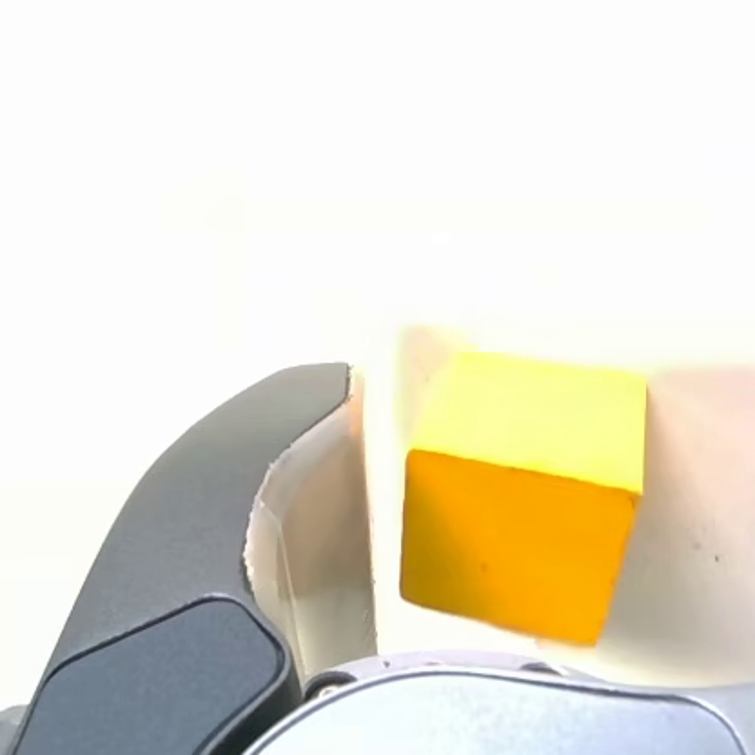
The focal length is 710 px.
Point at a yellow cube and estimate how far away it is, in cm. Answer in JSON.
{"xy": [527, 461], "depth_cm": 12.3}
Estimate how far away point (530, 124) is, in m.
0.128
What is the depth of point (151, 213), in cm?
16.6
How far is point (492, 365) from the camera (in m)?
0.150
